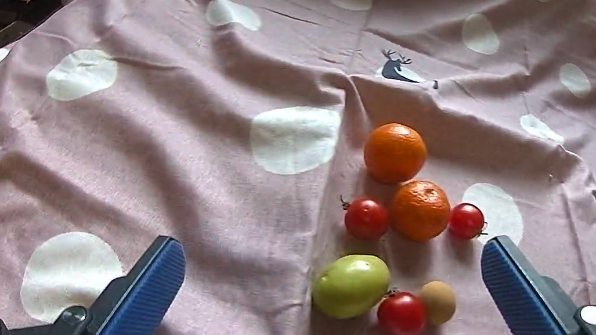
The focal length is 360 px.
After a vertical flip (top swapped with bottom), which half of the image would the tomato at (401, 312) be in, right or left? Right.
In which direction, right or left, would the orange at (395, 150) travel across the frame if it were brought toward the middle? Left.
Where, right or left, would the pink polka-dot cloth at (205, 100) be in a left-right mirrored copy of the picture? Right.
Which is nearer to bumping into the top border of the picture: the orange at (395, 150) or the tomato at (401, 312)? The orange.
